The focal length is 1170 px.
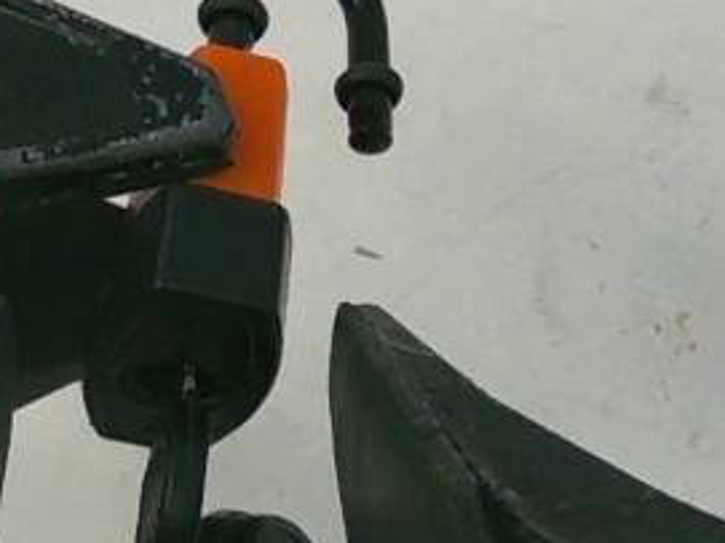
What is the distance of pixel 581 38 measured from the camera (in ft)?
1.609

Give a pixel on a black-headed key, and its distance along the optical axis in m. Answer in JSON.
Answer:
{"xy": [172, 496], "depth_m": 0.144}

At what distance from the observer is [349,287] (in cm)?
47.8

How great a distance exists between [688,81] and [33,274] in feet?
1.126

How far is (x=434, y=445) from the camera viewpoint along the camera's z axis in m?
0.099

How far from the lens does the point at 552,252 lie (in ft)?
1.479

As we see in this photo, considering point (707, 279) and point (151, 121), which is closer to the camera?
point (151, 121)

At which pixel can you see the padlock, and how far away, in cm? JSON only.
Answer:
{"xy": [239, 121], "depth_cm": 14.8}

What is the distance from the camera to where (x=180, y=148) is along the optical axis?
0.139m

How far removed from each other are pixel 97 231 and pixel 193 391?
0.148 feet

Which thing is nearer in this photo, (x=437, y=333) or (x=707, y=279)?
(x=707, y=279)

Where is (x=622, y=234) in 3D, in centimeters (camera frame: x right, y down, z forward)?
(9.3, -1.4, 44.4)

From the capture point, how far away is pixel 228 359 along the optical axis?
0.145m

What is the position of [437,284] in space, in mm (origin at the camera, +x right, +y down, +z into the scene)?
(28, 5, 463)

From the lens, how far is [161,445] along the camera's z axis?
149 millimetres

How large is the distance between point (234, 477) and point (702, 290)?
186 mm

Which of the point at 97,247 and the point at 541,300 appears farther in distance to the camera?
the point at 541,300

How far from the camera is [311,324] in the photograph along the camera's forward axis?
1.567 feet
